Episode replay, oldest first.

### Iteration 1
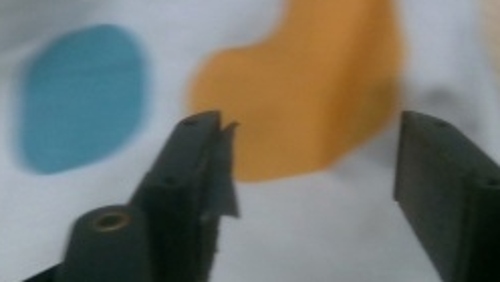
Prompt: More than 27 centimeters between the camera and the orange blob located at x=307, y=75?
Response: No


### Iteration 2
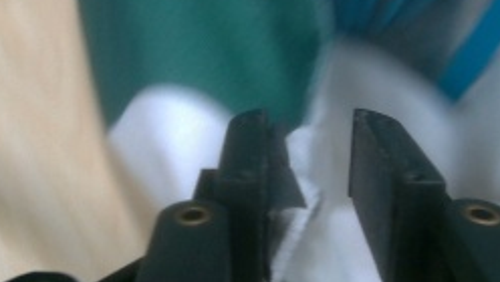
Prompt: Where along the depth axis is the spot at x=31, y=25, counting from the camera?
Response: Roughly 22.1 centimeters

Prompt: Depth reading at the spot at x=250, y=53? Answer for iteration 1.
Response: Roughly 20.0 centimeters

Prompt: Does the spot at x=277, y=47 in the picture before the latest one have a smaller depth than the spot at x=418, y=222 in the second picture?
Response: No

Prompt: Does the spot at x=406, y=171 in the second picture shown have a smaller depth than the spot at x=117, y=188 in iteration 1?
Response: Yes

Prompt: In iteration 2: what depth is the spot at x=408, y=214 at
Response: Roughly 7.2 centimeters

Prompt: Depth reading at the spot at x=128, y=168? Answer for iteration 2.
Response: Roughly 18.7 centimeters

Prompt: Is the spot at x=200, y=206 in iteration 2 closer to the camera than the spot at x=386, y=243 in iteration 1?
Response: Yes

